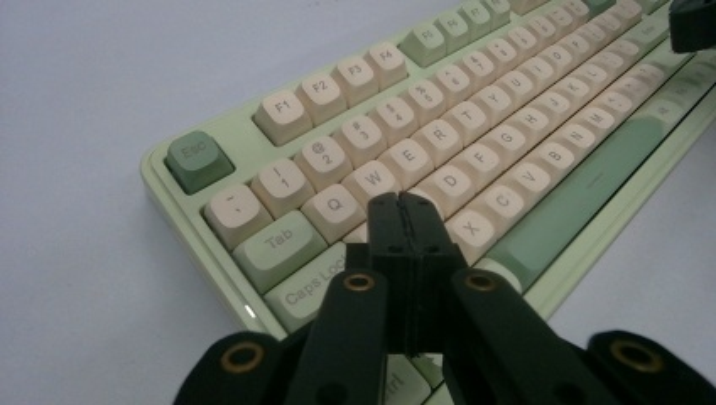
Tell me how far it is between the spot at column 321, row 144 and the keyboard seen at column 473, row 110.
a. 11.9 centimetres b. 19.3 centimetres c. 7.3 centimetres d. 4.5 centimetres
c.
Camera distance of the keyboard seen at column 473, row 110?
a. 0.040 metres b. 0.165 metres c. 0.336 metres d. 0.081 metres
b.
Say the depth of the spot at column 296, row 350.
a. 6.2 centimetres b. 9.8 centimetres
a.
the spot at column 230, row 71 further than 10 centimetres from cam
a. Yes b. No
a.
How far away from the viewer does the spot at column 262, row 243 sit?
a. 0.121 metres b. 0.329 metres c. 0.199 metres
a.
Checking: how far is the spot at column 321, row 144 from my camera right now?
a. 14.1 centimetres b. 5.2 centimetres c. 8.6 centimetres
a.
